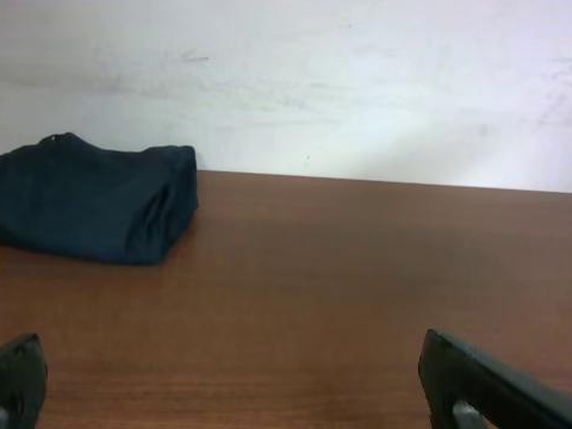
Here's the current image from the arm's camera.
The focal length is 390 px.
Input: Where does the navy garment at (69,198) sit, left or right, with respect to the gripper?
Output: left
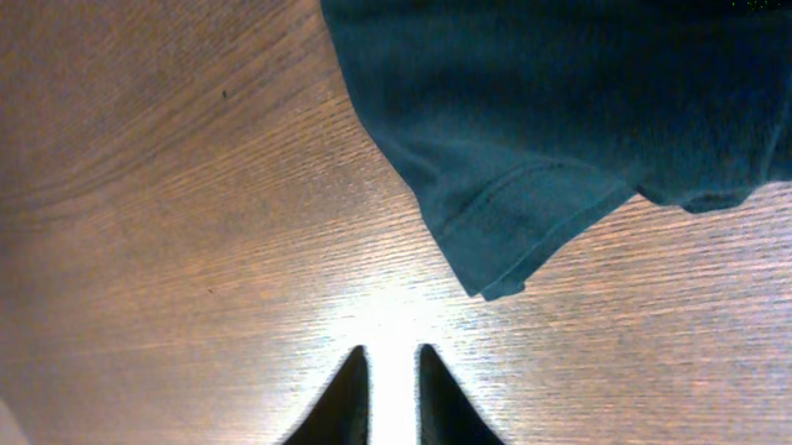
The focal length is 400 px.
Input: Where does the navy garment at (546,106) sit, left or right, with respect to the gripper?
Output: right
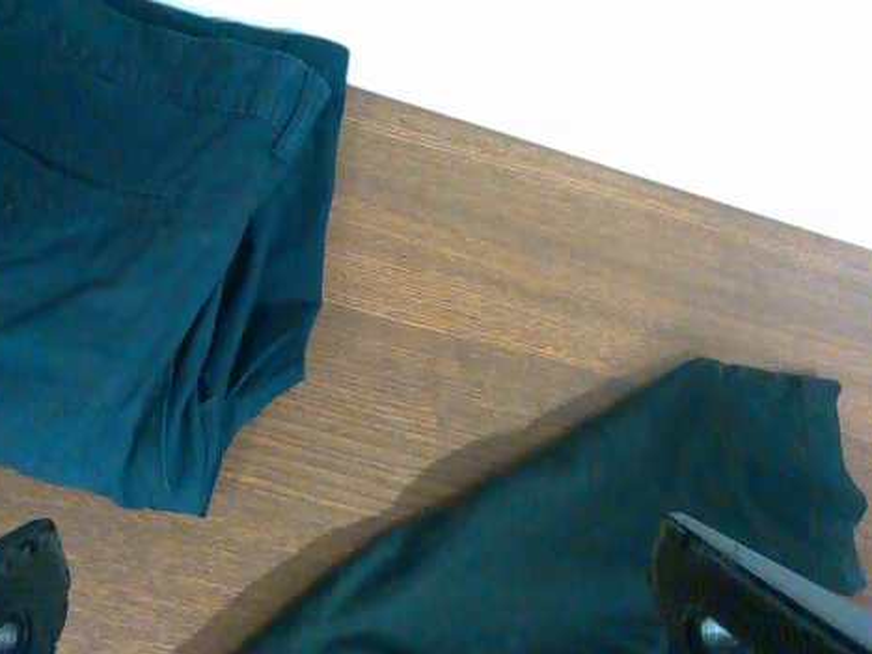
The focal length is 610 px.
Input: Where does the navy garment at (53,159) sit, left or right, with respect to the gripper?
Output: left
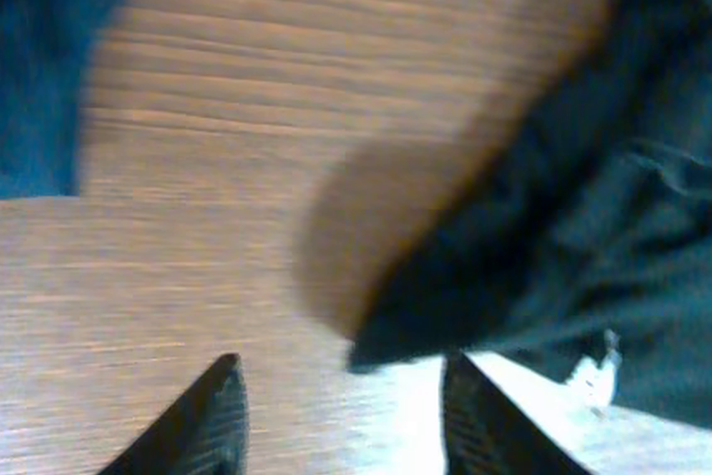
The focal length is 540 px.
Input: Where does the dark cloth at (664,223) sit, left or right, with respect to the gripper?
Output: right
